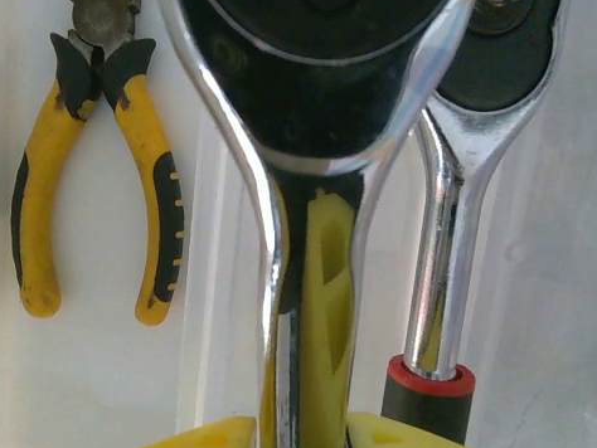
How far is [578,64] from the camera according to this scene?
6.79 inches

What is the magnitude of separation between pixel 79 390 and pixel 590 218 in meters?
0.20

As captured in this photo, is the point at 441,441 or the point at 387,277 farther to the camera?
the point at 387,277

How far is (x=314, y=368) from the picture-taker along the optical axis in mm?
62

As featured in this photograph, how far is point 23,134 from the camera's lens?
17.2cm

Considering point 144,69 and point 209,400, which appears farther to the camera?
point 209,400

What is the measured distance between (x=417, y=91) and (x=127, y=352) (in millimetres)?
161

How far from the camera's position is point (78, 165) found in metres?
0.17

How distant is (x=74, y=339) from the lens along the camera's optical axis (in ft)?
0.60

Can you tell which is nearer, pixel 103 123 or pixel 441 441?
pixel 441 441

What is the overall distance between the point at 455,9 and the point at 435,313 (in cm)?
5.9

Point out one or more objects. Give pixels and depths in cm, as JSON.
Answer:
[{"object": "yellow pliers", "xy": [149, 137], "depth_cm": 16.4}]

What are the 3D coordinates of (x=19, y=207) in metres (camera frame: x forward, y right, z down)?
(0.167, -0.095, -0.006)

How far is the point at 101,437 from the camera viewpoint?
0.617ft

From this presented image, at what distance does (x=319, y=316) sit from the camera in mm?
61

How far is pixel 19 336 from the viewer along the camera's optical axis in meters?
0.18

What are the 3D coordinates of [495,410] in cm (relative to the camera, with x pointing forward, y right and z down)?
(18.8, 7.6, 7.3)

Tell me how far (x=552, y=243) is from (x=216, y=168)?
12.4 centimetres
